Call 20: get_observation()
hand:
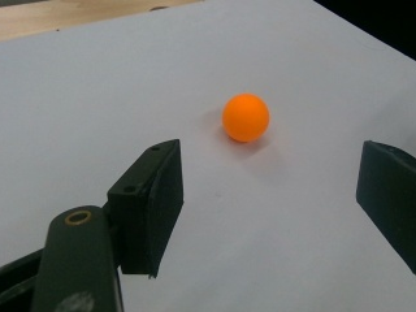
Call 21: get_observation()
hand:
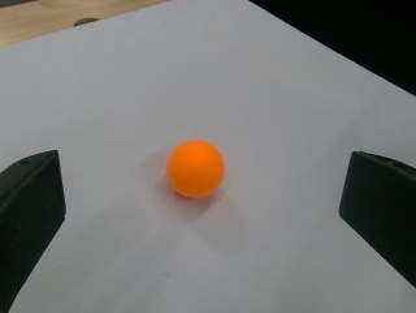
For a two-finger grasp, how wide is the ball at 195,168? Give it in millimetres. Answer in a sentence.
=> The real width of the ball at 195,168 is roughly 39 millimetres.
